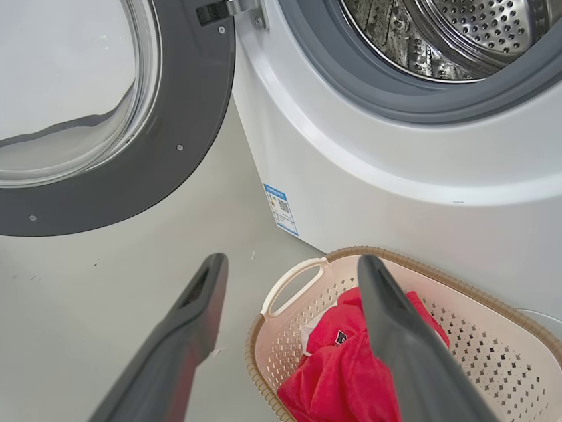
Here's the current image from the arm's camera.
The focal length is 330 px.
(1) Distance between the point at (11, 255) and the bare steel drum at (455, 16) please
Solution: Around 120.3 cm.
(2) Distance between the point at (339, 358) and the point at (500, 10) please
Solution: Around 59.4 cm.
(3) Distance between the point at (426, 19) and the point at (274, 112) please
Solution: Around 34.7 cm.
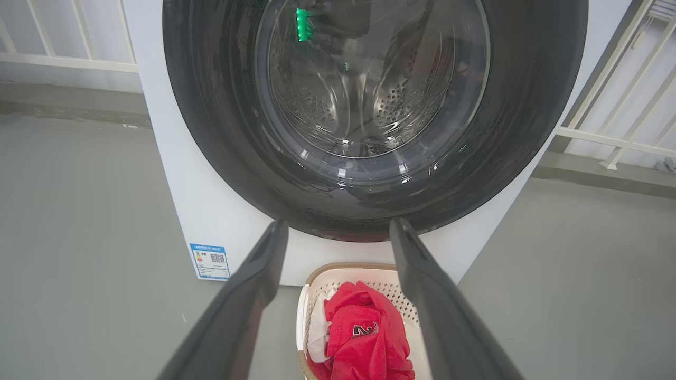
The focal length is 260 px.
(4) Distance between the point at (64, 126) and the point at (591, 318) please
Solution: Around 184.8 cm.
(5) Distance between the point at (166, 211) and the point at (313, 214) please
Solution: Around 54.0 cm.
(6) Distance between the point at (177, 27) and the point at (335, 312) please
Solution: Around 45.7 cm.
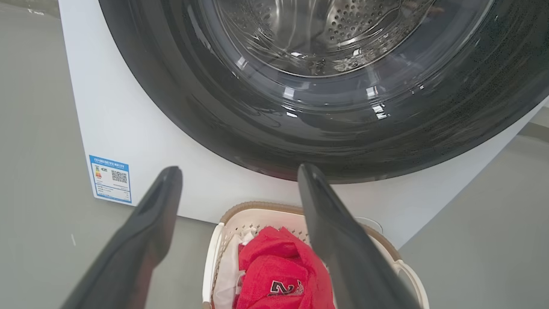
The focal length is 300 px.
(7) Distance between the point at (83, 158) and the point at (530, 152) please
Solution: Around 148.6 cm.
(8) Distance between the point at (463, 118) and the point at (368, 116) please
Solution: Around 9.8 cm.
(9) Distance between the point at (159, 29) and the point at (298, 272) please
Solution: Around 33.4 cm.
